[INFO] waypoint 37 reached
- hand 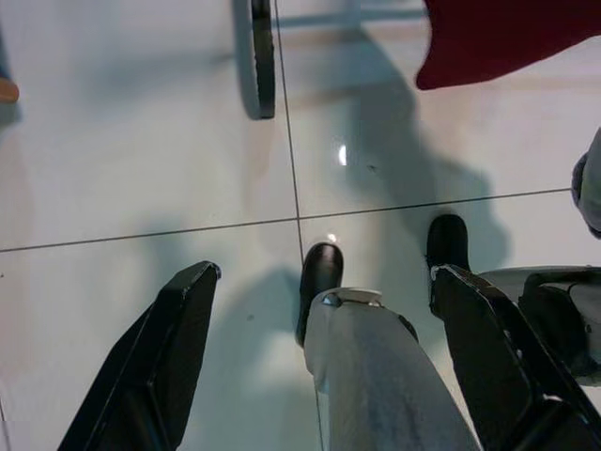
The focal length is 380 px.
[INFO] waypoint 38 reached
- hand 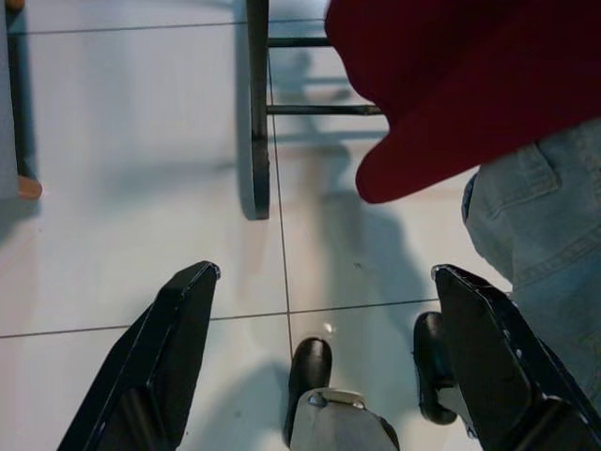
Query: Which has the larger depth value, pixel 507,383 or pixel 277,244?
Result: That would be pixel 277,244.
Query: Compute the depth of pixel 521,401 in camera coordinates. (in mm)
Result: Roughly 70 mm from the viewpoint.
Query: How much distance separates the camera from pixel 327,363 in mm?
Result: Close to 637 mm.
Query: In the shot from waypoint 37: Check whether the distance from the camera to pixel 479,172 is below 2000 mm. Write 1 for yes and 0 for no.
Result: 1
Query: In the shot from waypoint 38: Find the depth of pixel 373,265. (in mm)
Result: Somewhere near 680 mm.
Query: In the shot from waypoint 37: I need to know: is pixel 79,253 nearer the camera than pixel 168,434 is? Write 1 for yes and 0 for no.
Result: 0
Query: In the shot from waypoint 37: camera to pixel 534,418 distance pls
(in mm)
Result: Maybe 67 mm.
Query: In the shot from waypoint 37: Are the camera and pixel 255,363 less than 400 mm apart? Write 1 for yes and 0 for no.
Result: 0
